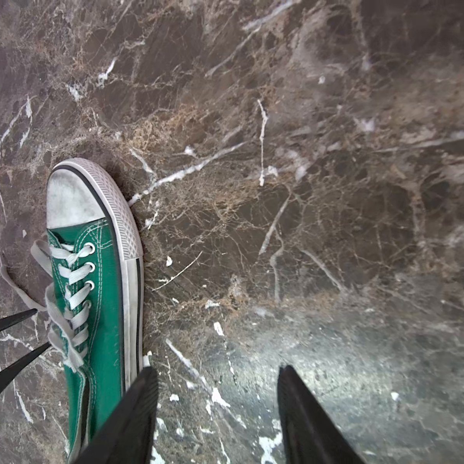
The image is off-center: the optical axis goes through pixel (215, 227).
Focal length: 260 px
What is the 3D position of the sneaker relative to the camera, given as x, y, z in centimeters with axes x right, y down, z forward? (-10.7, 1.3, 22.4)
